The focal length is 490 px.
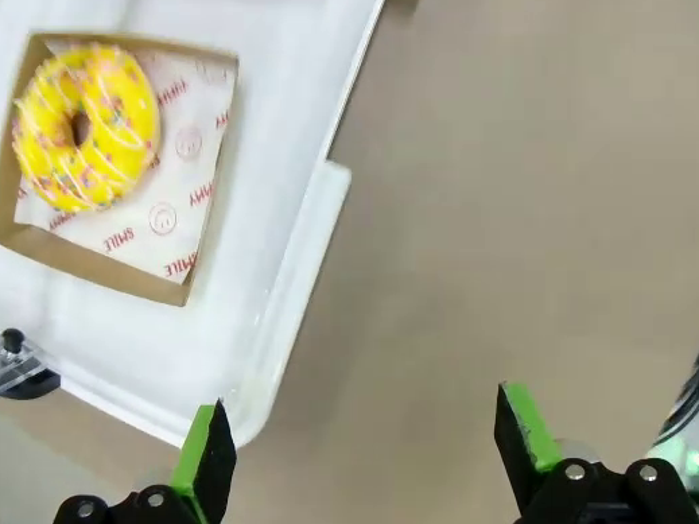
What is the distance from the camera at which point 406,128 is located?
251 millimetres

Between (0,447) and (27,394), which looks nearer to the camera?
(27,394)

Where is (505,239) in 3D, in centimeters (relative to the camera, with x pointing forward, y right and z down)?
(25.7, 8.5, -1.2)

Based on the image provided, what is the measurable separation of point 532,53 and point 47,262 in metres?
0.296

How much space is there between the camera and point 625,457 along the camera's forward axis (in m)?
0.275

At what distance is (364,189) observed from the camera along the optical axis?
257mm

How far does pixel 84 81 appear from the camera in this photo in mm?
217

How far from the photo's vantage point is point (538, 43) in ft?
0.788

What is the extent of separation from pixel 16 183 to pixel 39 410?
165 millimetres

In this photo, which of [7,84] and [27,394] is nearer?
[27,394]

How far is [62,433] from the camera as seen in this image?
297 millimetres

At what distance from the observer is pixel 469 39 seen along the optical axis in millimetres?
242

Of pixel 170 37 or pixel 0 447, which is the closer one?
pixel 170 37

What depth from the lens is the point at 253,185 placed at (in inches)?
9.92

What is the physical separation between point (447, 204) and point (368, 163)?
0.156 feet

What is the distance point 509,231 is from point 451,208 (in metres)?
0.035

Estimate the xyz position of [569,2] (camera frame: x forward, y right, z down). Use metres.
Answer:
(0.235, 0.127, -0.150)

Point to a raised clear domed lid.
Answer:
(284,262)
